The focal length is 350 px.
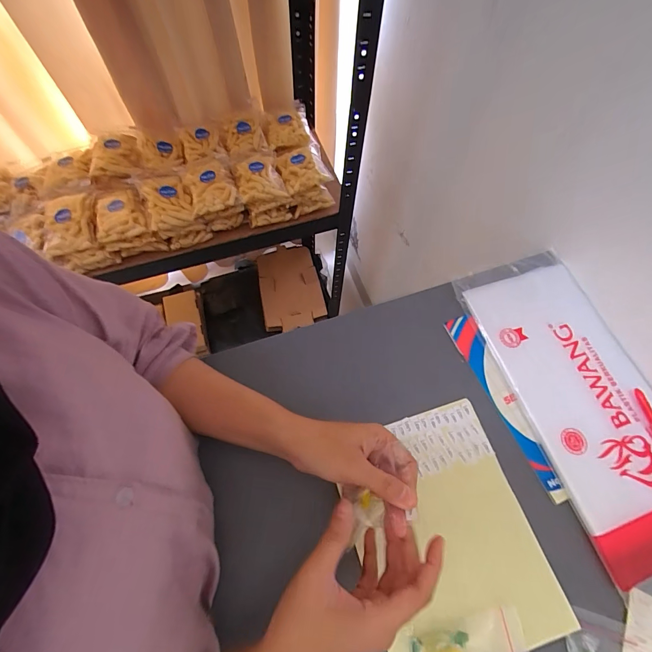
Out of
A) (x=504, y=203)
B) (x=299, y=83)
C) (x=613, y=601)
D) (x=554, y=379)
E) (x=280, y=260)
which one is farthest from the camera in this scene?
(x=280, y=260)

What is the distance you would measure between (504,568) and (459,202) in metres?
0.937

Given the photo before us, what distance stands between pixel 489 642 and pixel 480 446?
0.159 metres

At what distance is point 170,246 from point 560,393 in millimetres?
680

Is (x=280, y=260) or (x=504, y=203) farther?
(x=280, y=260)

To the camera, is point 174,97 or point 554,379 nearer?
point 554,379

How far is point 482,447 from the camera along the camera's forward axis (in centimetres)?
36.7

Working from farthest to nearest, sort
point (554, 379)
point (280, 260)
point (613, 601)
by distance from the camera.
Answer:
point (280, 260) > point (554, 379) > point (613, 601)

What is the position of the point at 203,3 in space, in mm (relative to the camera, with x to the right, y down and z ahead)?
(-237, -620, 680)

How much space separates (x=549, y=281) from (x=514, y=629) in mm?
364

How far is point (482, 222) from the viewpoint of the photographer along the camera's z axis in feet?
3.450

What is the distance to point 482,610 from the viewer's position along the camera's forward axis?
301mm

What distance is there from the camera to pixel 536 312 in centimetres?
42.4

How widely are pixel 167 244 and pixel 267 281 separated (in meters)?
0.633

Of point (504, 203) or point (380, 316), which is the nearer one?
point (380, 316)

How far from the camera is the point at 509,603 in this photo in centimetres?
30.2

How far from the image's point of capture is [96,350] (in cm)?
24.6

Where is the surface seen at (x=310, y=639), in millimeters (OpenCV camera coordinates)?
(-10, 194, 219)

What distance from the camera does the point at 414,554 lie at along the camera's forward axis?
10.23 inches

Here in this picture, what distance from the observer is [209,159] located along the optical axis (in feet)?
2.316

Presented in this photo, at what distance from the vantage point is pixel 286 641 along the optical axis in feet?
0.716

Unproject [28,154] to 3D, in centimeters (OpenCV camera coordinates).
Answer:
(-67.1, -38.6, 79.5)
